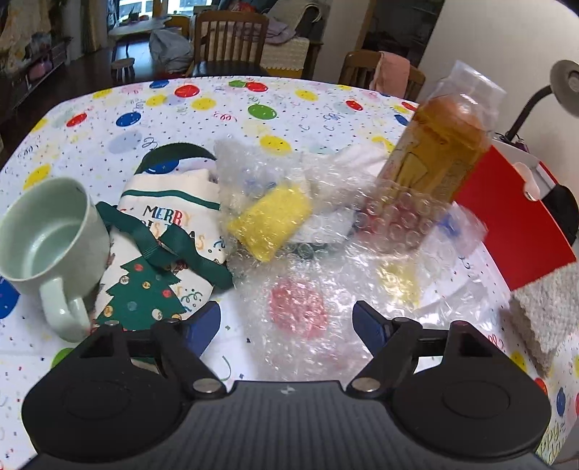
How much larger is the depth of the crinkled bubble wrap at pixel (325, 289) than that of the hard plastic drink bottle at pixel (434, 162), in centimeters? It's 4.6 cm deeper.
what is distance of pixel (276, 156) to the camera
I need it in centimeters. The camera is 30.3 cm from pixel (276, 156).
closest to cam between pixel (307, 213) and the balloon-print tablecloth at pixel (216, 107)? Pixel (307, 213), it seems.
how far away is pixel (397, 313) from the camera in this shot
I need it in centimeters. The camera is 19.7 cm from pixel (397, 313).
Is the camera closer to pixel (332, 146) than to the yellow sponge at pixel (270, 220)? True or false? false
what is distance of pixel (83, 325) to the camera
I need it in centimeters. Maybe 11.4 cm.
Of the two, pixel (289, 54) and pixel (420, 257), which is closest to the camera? Pixel (420, 257) is in front.
